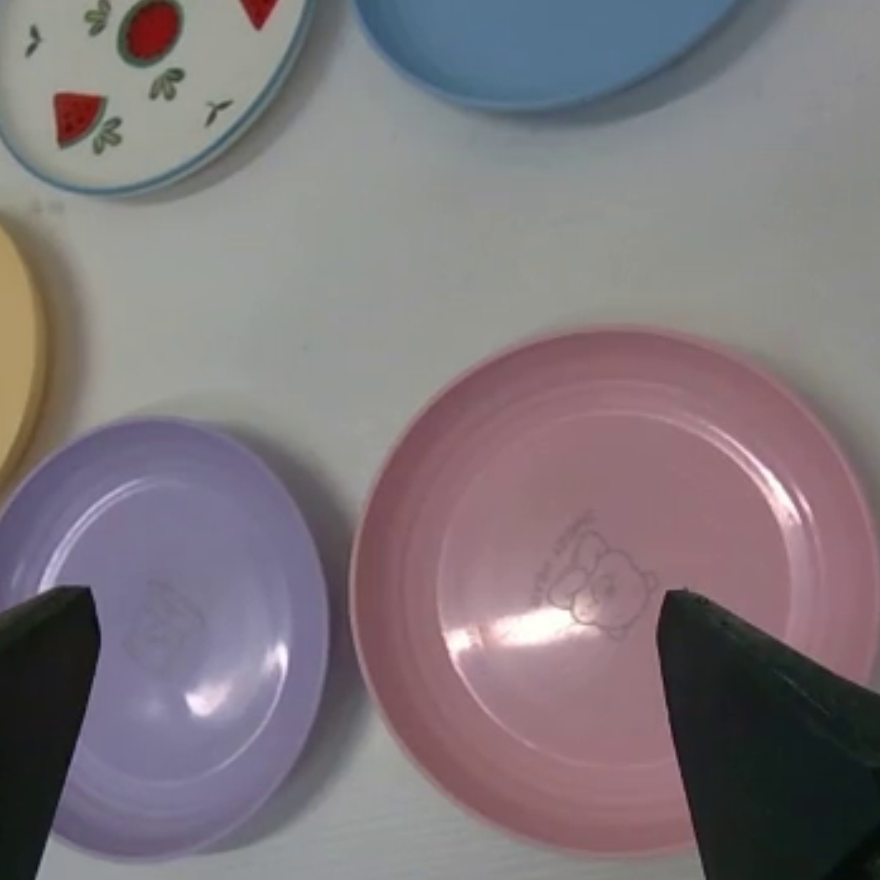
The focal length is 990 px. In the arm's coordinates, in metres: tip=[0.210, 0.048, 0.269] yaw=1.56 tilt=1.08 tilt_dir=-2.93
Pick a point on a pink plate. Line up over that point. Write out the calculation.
Pink plate: at (598, 470)
Where the gripper would land: (660, 638)
Offset right in the picture ≈ -0.021 m
Offset up in the picture ≈ 0.068 m
Picture right, in the arm's axes = (cos(yaw), sin(yaw)) = (cos(1.56), sin(1.56)) = (0.011, 1.000)
Picture up, in the arm's axes = (-sin(yaw), cos(yaw)) = (-1.000, 0.011)
Move = offset right × picture right + offset up × picture up = -0.021 × (0.011, 1.000) + 0.068 × (-1.000, 0.011) = (-0.068, -0.020) m
Goal = tip + move = (0.210, 0.048) + (-0.068, -0.020) = (0.142, 0.028) m
Distance to move = √((-0.068)² + (-0.020)²) = 0.071 m
Lined up before the move (within 0.02 m)? 0.071 ≥ 0.02, so no
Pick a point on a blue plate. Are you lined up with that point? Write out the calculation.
Blue plate: at (515, 1)
Where the gripper would land: (660, 638)
Offset right in the picture ≈ -0.049 m
Offset up in the picture ≈ 0.278 m
Picture right, in the arm's axes = (cos(yaw), sin(yaw)) = (cos(1.56), sin(1.56)) = (0.011, 1.000)
Picture up, in the arm's axes = (-sin(yaw), cos(yaw)) = (-1.000, 0.011)
Move = offset right × picture right + offset up × picture up = -0.049 × (0.011, 1.000) + 0.278 × (-1.000, 0.011) = (-0.279, -0.046) m
Goal = tip + move = (0.210, 0.048) + (-0.279, -0.046) = (-0.069, 0.002) m
Distance to move = √((-0.279)² + (-0.046)²) = 0.283 m
Lined up (within 0.02 m)? 0.283 ≥ 0.02, so no
